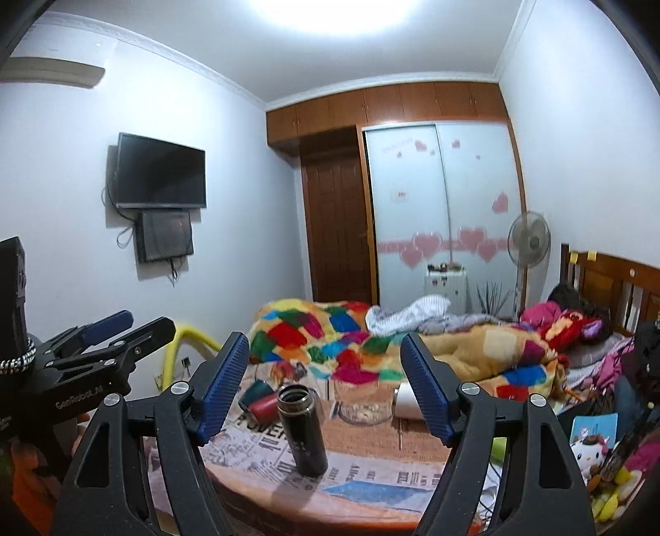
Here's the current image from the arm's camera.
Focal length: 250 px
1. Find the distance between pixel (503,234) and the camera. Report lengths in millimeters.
Maybe 1926 millimeters.
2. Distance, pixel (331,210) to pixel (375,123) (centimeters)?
Around 126.6 centimeters, point to point.
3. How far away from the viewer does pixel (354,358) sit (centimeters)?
Pixel (354,358) sits about 96.8 centimeters away.
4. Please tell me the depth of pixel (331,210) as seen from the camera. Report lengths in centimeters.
Close to 314.5 centimeters.
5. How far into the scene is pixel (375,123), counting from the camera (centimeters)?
About 215.6 centimeters.
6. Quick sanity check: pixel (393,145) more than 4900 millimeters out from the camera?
No.
